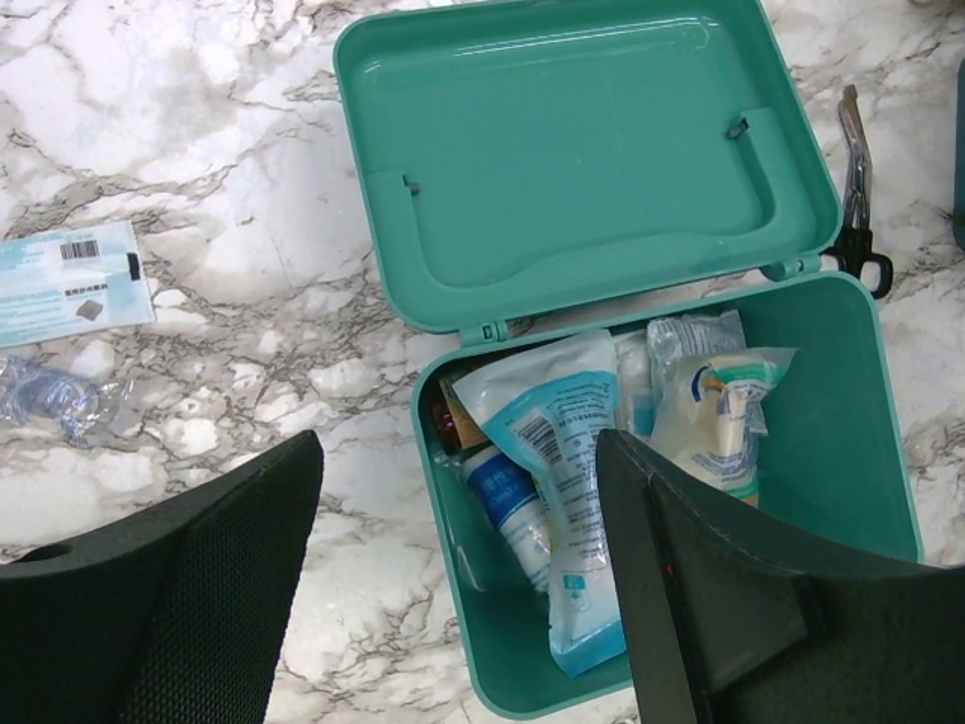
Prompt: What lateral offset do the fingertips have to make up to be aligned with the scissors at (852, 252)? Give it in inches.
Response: 10.2 in right.

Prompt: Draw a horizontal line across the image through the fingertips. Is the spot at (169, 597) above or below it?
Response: Below.

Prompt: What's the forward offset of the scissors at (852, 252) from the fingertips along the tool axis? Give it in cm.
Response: 23.4 cm.

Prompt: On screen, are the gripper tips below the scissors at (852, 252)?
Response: Yes.

